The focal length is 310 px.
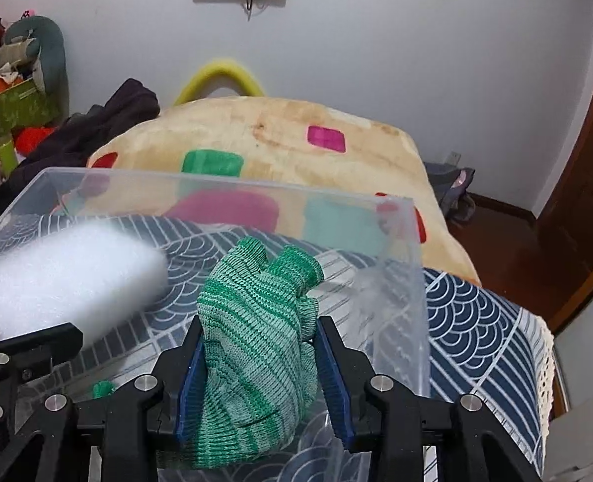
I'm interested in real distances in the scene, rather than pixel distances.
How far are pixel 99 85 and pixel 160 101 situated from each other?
1.257 feet

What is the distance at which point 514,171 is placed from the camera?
1563 mm

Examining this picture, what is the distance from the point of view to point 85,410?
0.059 m

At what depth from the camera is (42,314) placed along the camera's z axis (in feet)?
0.348

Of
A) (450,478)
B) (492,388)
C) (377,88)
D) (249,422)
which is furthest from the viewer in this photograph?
(377,88)

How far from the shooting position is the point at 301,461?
128 mm

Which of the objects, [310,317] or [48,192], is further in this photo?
[48,192]

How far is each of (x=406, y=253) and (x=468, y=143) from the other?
5.683ft

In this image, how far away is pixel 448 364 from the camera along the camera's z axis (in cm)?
16.8

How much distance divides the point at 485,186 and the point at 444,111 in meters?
0.613

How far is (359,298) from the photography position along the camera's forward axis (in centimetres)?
19.7

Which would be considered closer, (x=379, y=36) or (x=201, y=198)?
(x=201, y=198)

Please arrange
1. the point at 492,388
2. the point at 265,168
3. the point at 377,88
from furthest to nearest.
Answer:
the point at 377,88 > the point at 265,168 > the point at 492,388

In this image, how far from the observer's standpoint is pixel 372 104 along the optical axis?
1382 mm

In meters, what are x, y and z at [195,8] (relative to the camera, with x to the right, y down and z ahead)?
(-0.413, -1.058, 1.040)

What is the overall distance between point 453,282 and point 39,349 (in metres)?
0.257

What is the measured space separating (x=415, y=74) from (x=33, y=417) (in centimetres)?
161.8

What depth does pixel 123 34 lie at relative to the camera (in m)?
1.071

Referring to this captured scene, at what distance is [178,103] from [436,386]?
5.134 feet

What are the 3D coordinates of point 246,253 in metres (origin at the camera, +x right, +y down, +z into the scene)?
(-0.019, 0.005, 0.116)

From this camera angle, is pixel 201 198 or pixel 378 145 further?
pixel 378 145

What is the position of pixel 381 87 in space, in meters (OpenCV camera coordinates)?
(0.426, -0.735, 1.318)

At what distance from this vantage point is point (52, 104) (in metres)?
1.149
